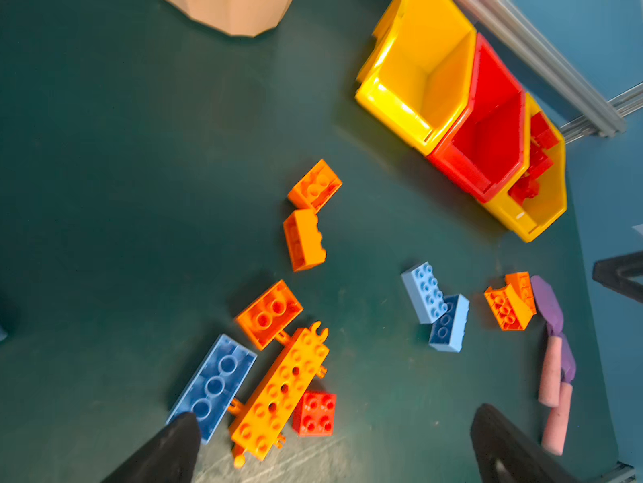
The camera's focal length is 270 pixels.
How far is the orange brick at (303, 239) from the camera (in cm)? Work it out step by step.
Actual size ~ 5.1 cm
Edges: (297, 209), (310, 267)
Size in pixels = sqrt((310 - 297)**2 + (267 - 209)**2) = 59 px
Depth = focal length * actual size / size in pixels = 270 * 5.1 / 59 = 23.3 cm
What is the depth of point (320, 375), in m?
0.258
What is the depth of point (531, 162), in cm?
43.1
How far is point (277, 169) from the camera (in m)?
0.280
